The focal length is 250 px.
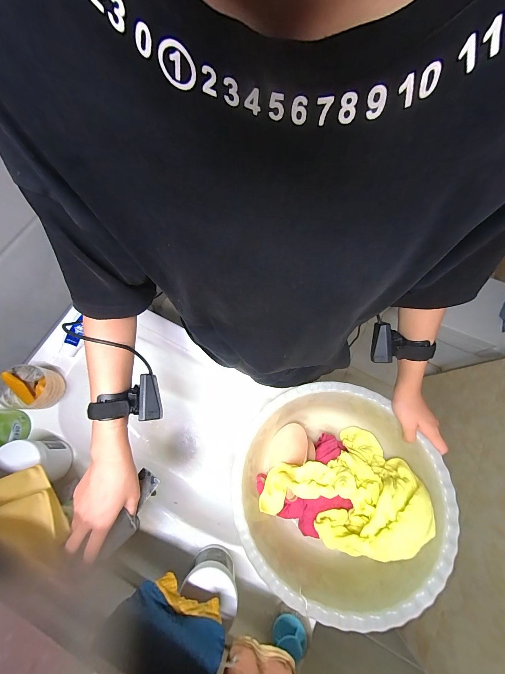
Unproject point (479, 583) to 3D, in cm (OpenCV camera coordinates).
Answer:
(58.4, 63.2, 65.0)

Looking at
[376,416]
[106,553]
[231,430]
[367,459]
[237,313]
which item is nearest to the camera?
[237,313]

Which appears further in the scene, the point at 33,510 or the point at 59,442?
the point at 59,442

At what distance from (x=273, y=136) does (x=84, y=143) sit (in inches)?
5.20

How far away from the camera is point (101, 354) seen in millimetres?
350

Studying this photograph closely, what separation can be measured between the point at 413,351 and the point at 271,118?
38.5 cm

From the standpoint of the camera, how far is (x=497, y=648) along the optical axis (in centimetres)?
56.1

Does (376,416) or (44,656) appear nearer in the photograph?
(44,656)

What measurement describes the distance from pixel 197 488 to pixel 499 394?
1032 millimetres

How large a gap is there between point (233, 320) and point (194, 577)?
428mm

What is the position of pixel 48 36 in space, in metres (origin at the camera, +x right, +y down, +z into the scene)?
(-0.109, -0.161, 0.135)

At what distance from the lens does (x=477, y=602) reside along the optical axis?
636 mm

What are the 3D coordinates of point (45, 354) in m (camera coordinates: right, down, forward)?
(-0.495, 0.043, 0.606)

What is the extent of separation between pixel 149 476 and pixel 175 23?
51.3 centimetres

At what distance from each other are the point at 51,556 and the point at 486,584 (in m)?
0.964

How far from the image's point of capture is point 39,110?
159mm

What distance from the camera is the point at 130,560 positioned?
0.471m

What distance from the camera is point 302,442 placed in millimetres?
520

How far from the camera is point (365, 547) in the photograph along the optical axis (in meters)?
0.413

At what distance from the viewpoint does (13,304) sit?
786 millimetres

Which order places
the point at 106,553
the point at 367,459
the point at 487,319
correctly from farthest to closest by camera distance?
1. the point at 487,319
2. the point at 367,459
3. the point at 106,553

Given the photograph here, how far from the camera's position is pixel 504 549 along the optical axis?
2.076ft
